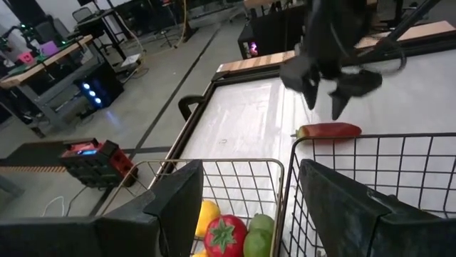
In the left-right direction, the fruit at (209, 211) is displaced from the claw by 4.6 cm to the left.
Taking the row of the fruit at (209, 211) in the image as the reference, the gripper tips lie above it.
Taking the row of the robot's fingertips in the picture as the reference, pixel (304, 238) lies below it.
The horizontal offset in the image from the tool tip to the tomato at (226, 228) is 1.6 cm to the left.
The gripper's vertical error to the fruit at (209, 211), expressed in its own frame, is 21.1 cm down.
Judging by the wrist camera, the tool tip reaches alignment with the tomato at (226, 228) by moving down.
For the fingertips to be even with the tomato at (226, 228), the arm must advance 17.3 cm.
